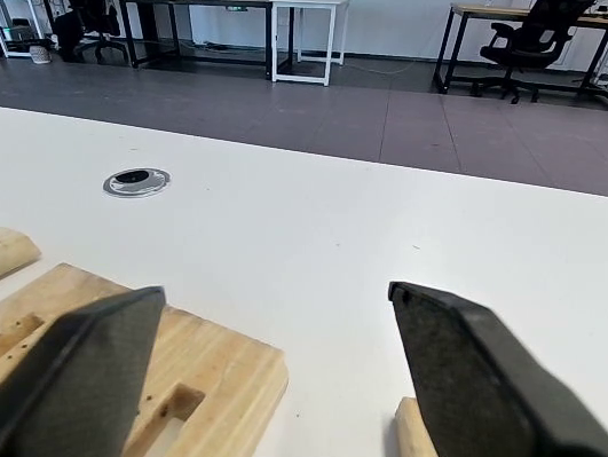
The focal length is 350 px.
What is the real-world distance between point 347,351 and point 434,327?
0.111m

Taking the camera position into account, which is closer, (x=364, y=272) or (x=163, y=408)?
(x=163, y=408)

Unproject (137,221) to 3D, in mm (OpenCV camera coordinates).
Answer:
(-130, -5, 268)

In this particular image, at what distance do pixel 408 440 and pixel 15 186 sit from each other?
366 mm

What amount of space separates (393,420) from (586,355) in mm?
120

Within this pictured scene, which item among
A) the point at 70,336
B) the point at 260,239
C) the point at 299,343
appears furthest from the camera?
the point at 260,239

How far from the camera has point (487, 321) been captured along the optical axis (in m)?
0.068

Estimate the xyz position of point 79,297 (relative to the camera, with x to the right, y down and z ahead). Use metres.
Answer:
(-0.120, 0.037, 0.180)

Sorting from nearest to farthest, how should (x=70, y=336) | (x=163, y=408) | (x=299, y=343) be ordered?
(x=70, y=336), (x=163, y=408), (x=299, y=343)

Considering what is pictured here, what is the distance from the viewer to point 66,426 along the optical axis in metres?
0.055

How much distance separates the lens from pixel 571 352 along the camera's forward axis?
0.190 metres

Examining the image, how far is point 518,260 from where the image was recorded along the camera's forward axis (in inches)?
9.83

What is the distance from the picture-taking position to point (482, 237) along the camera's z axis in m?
0.270

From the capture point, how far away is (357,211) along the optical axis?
0.962 feet

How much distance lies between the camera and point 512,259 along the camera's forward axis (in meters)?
0.251

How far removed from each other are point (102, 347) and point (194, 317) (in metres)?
0.106

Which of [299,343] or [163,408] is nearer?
[163,408]

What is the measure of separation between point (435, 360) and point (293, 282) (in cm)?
15.0

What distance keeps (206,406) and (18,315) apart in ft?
0.381

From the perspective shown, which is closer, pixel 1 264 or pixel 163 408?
pixel 163 408

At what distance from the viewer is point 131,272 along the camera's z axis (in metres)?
0.221

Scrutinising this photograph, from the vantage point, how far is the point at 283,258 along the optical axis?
24.0 cm

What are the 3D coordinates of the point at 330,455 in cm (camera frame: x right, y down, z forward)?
(1.1, 9.3, 13.7)
